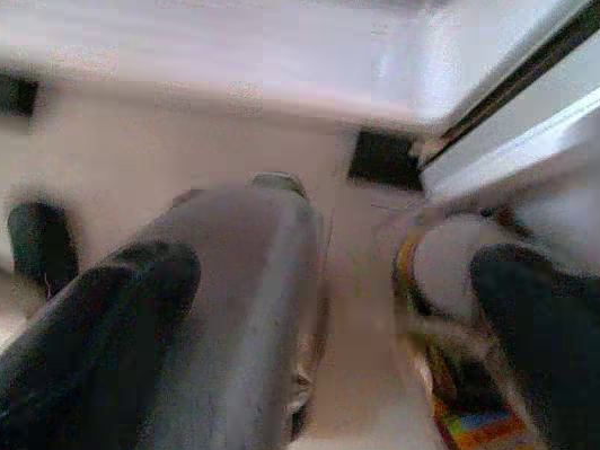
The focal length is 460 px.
The depth of point column 362, row 371 exceeds that of point column 229, row 52 by 105 millimeters.
